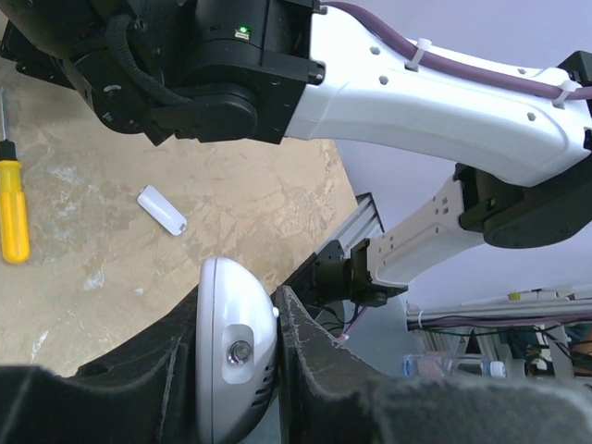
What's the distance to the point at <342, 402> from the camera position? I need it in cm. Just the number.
4.3
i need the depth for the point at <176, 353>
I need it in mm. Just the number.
81
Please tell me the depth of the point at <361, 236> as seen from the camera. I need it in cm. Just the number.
80.7
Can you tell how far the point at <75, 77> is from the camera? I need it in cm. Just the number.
20.7
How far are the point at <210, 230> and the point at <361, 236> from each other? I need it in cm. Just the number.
40.1
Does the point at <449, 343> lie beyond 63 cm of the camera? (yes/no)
yes
